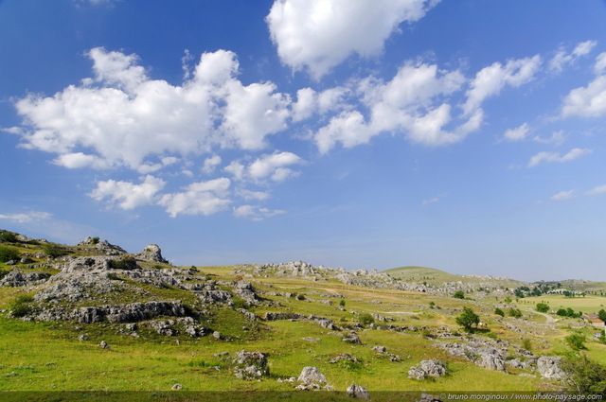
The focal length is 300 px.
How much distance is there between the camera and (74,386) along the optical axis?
24859mm

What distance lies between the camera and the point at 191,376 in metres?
28.7

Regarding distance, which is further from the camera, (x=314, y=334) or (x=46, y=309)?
(x=314, y=334)

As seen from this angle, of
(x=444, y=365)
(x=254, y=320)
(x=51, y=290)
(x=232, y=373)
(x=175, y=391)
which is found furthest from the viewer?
(x=254, y=320)

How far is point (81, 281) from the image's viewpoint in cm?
5728

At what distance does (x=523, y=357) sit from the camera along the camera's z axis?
183 feet

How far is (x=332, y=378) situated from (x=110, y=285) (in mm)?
47588

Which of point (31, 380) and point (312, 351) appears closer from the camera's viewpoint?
point (31, 380)

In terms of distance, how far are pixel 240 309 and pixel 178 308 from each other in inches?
690

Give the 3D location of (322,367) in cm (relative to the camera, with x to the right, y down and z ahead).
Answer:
(246, 2116, 3794)

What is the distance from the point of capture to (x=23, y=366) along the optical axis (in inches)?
1158

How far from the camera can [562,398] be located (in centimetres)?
2970

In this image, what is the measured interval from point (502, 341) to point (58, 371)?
90659 mm

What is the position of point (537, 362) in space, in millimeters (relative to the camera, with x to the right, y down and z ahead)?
(38851, 26842, 49531)

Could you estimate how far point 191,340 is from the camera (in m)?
46.7

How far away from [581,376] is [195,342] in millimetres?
47779

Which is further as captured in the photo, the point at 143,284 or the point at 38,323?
the point at 143,284

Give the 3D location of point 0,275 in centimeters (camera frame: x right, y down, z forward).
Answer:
(-7202, 1781, 7112)

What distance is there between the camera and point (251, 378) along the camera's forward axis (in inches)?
1200

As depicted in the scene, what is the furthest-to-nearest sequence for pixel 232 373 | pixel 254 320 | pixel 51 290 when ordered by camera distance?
pixel 254 320 → pixel 51 290 → pixel 232 373

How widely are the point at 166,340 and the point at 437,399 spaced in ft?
122

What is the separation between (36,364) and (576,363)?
56.8m

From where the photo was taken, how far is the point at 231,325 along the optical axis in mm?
57500
